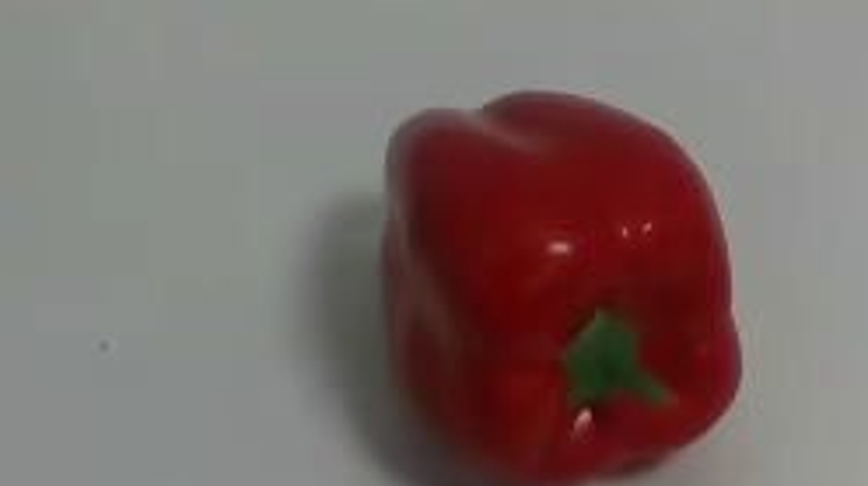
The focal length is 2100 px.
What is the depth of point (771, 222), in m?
0.504
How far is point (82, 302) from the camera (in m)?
0.479
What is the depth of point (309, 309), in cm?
48.1
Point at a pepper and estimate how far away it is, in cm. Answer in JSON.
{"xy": [561, 284], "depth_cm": 41.3}
